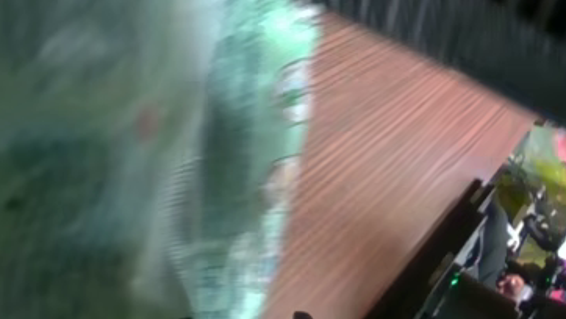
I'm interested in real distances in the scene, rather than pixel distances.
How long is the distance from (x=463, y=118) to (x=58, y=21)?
307 millimetres

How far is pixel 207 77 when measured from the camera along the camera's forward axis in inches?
4.56

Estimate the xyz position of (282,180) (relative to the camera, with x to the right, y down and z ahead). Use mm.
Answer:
(0, 7, 161)

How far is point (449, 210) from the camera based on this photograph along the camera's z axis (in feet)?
1.541

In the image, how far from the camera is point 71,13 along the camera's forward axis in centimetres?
7.8

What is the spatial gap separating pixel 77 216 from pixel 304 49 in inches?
2.97

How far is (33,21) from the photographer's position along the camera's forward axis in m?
0.074

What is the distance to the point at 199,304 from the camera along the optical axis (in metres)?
0.143

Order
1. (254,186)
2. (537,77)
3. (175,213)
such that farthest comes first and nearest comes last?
(254,186), (175,213), (537,77)

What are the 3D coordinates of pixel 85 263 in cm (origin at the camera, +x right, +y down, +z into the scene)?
(-4.1, 2.1, 10.2)

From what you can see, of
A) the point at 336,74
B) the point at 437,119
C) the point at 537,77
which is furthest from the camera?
the point at 437,119

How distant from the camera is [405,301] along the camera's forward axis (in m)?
0.406

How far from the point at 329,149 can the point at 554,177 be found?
191.4cm

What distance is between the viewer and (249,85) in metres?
0.129

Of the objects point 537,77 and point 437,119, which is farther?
point 437,119

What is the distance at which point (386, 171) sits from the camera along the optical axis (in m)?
0.259

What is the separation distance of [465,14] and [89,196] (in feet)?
0.240

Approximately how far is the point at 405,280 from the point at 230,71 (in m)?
0.341

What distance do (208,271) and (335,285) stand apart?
14.8cm

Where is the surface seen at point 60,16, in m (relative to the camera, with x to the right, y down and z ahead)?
(-0.035, -0.022, 0.077)

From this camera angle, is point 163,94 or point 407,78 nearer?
point 163,94

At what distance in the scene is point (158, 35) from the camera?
0.096 metres

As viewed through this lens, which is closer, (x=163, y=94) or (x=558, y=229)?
(x=163, y=94)
